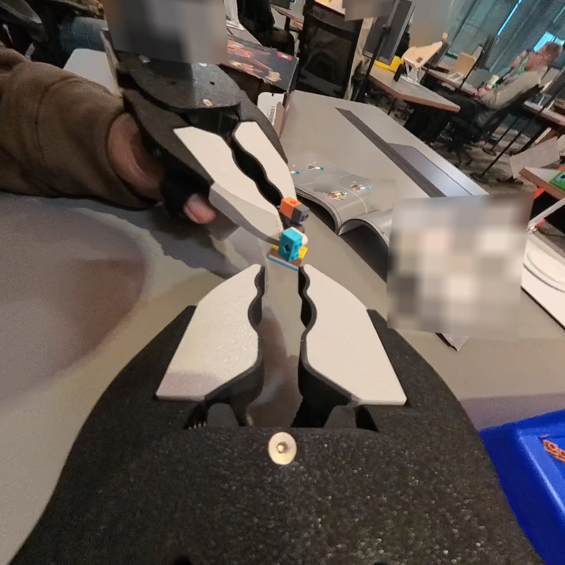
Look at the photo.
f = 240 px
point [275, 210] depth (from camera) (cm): 14.7
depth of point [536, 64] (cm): 249.4
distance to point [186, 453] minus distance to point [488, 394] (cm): -15.3
